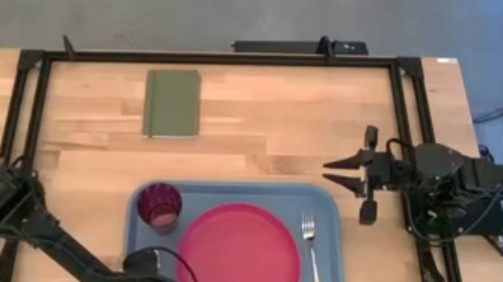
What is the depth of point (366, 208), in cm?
87.1
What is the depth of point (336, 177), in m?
0.923
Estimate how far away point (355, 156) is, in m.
0.916
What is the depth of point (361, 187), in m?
0.900
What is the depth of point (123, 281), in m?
0.703
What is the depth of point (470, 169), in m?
0.857
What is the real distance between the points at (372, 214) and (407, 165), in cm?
11.5
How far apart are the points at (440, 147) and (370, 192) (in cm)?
15.3
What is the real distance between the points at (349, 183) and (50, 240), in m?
0.545
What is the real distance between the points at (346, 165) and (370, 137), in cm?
7.0
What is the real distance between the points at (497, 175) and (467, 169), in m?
0.052
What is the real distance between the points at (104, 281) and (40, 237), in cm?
11.4
